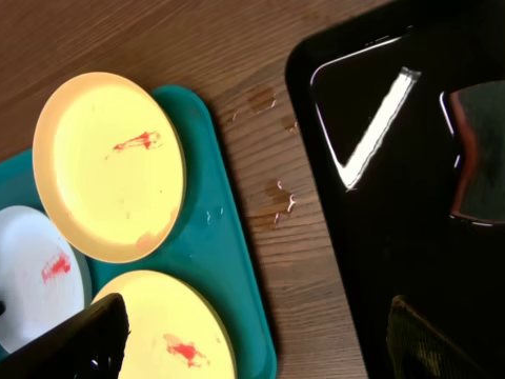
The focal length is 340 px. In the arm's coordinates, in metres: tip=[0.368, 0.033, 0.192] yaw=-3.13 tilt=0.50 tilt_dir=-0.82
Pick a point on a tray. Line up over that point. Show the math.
Tray: at (201, 254)
Where the gripper would land: (340, 217)
Gap right in the image ≈ -0.130 m
Gap up in the image ≈ -0.043 m
Image right, in the arm's axes = (cos(yaw), sin(yaw)) = (cos(-3.13), sin(-3.13)) = (-1.000, -0.012)
Image up, in the arm's axes = (-sin(yaw), cos(yaw)) = (0.012, -1.000)
Move = gap right · image right + gap up · image up = -0.130 · (-1.000, -0.012) + (-0.043) · (0.012, -1.000) = (0.129, 0.045) m
Target = tip + move = (0.368, 0.033) + (0.129, 0.045) = (0.497, 0.078) m
Length of the move = √(0.129² + 0.045²) = 0.137 m
Lined up to begin with (within 0.02 m)? 0.137 ≥ 0.02, so no
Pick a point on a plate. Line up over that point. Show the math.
Plate: at (107, 157)
Where the gripper would land: (340, 217)
Gap right in the image ≈ -0.231 m
Gap up in the image ≈ 0.050 m
Image right, in the arm's axes = (cos(yaw), sin(yaw)) = (cos(-3.13), sin(-3.13)) = (-1.000, -0.012)
Image up, in the arm's axes = (-sin(yaw), cos(yaw)) = (0.012, -1.000)
Move = gap right · image right + gap up · image up = -0.231 · (-1.000, -0.012) + 0.050 · (0.012, -1.000) = (0.232, -0.047) m
Target = tip + move = (0.368, 0.033) + (0.232, -0.047) = (0.600, -0.014) m
Length of the move = √(0.232² + (-0.047)²) = 0.237 m
Lined up to begin with (within 0.02 m)? 0.237 ≥ 0.02, so no
